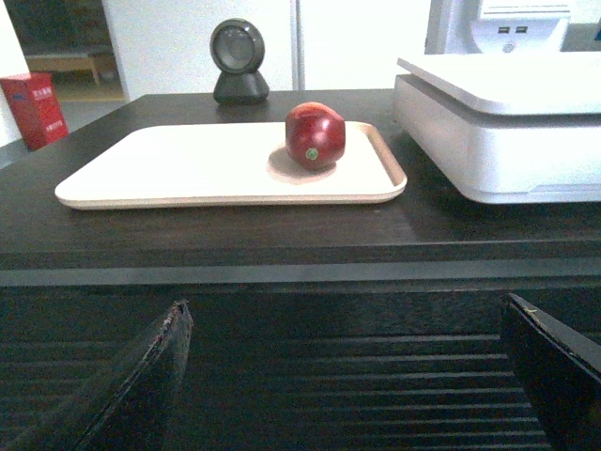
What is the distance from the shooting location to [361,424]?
13.93 inches

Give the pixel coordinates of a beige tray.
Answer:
(188, 165)

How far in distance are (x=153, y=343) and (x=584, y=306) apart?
1.030ft

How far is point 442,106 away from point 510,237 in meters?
0.12

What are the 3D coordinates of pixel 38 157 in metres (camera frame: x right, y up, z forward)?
(-0.331, 0.094, 0.458)

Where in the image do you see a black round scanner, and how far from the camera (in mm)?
(241, 61), 658 mm

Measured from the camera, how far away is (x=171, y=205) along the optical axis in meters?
0.32

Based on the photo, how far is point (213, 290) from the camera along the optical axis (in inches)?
10.82

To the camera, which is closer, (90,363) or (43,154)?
(90,363)

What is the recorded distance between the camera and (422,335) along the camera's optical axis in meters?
0.30

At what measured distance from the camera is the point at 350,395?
0.34 metres

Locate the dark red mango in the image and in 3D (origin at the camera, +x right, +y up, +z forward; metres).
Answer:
[315,135], at (0.005, 0.091, 0.350)

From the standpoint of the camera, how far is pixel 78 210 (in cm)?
32.9

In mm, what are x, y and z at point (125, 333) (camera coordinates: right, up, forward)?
(-144, -78, 293)

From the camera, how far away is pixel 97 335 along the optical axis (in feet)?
0.97

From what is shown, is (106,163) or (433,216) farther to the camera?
(106,163)

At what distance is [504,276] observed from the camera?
275mm

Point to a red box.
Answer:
[33,108]

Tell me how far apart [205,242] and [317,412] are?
0.21 metres

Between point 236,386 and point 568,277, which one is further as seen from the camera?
point 236,386

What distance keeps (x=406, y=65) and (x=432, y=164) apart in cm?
12.8

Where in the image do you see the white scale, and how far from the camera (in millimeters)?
(497, 122), 258 millimeters
